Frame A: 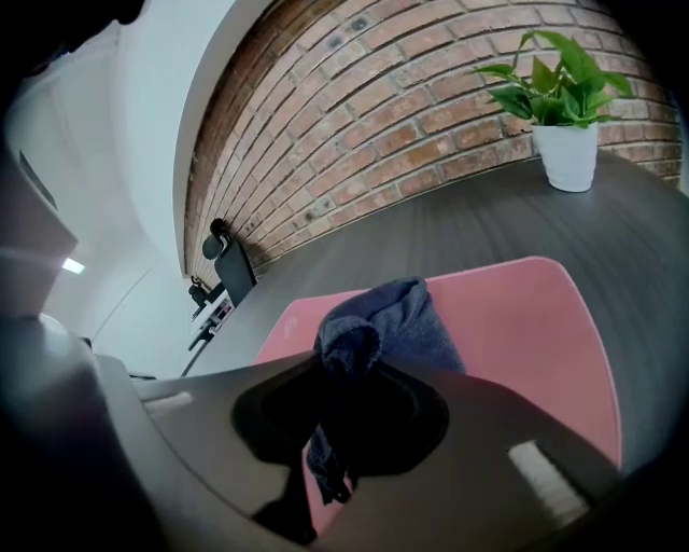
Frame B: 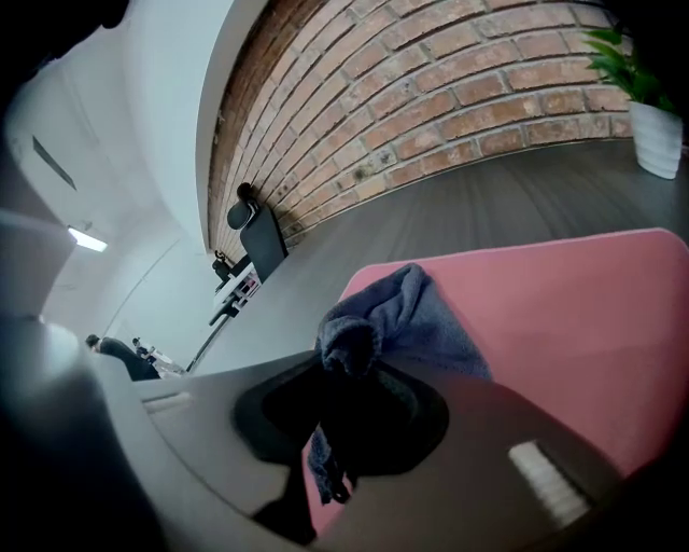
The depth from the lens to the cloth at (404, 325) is 131 millimeters.
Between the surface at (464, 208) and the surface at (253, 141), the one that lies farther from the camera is the surface at (253, 141).
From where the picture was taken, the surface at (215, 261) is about 2781 millimeters away.
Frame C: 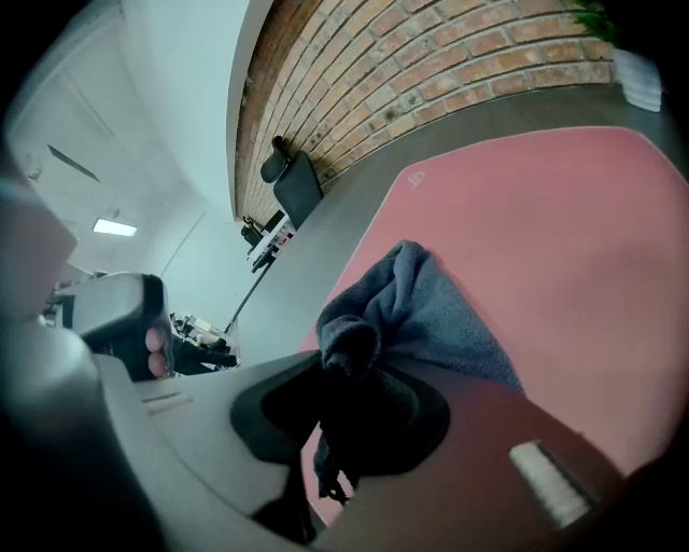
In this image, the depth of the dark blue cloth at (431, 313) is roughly 112 millimeters.
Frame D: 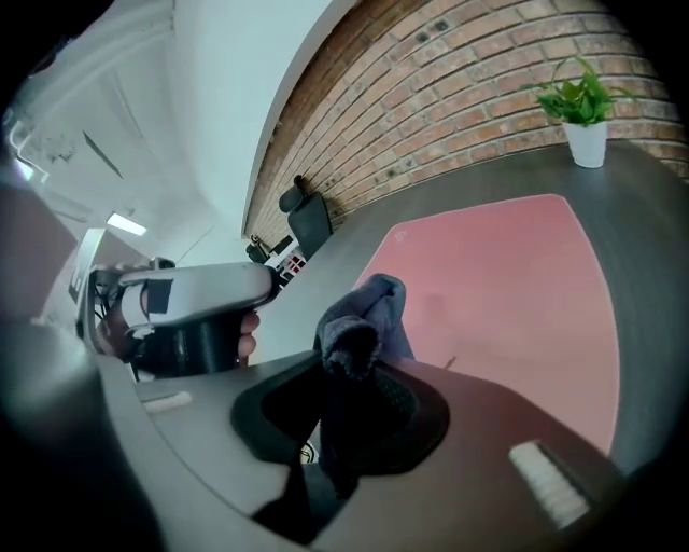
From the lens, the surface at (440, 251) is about 268 millimeters away.
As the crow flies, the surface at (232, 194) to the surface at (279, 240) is 868 millimeters.
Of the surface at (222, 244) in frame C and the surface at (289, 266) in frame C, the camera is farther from the surface at (222, 244) in frame C.
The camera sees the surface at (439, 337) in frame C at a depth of 104 millimeters.
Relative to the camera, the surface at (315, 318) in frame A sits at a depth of 241 millimeters.
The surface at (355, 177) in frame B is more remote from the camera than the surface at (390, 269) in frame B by 269 millimeters.
